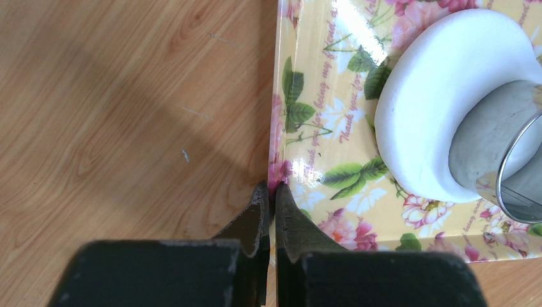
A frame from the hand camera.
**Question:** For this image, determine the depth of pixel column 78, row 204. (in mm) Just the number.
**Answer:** 139

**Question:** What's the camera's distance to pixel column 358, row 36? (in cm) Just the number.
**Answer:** 12.6

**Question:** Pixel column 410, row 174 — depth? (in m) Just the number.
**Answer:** 0.147

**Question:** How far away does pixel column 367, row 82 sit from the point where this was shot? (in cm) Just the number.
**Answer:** 13.5

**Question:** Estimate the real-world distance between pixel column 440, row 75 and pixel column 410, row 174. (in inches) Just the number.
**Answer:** 2.0

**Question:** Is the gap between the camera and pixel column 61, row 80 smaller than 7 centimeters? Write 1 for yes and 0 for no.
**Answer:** 0

